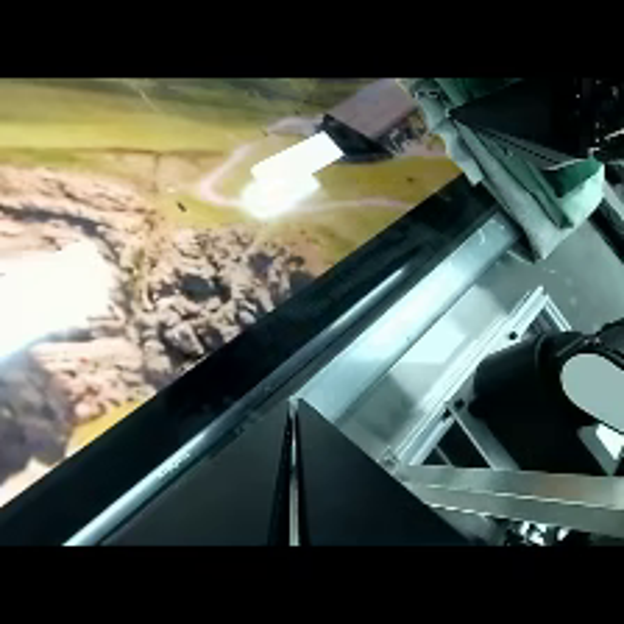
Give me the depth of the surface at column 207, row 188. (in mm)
Looks like 586 millimetres.
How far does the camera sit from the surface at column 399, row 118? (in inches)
Roughly 30.5 inches from the viewpoint.
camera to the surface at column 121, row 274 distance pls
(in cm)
51.1 centimetres, roughly.
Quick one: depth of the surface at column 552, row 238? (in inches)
32.1 inches.
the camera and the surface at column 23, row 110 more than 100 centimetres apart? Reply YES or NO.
NO.
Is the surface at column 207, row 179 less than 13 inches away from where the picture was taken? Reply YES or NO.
NO.
